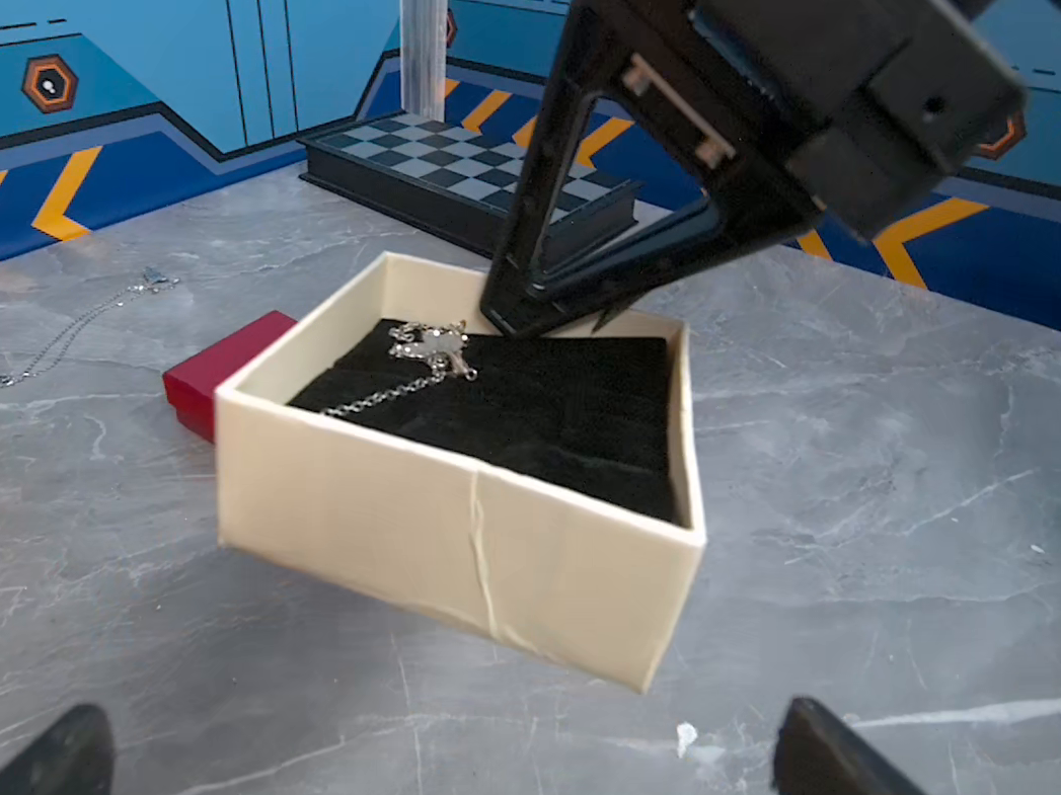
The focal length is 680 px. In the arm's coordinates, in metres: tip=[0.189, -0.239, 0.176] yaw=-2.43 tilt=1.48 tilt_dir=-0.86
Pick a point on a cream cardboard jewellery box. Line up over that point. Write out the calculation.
Cream cardboard jewellery box: pixel (478, 546)
Going straight down, the gripper lands: below the picture
Error right in the picture ≈ 0.005 m
Error up in the picture ≈ 0.024 m
Picture right, in the arm's axes = (cos(yaw), sin(yaw)) = (cos(-2.43), sin(-2.43)) = (-0.757, -0.653)
Picture up, in the arm's axes = (-sin(yaw), cos(yaw)) = (0.653, -0.757)
Move = error right × picture right + error up × picture up = 0.005 × (-0.757, -0.653) + 0.024 × (0.653, -0.757) = (0.012, -0.021) m
New position = tip + move = (0.189, -0.239) + (0.012, -0.021) = (0.201, -0.260) m
Distance to move = √(0.012² + (-0.021)²) = 0.024 m
Lined up to begin with (within 0.02 m)? 0.024 ≥ 0.02, so no
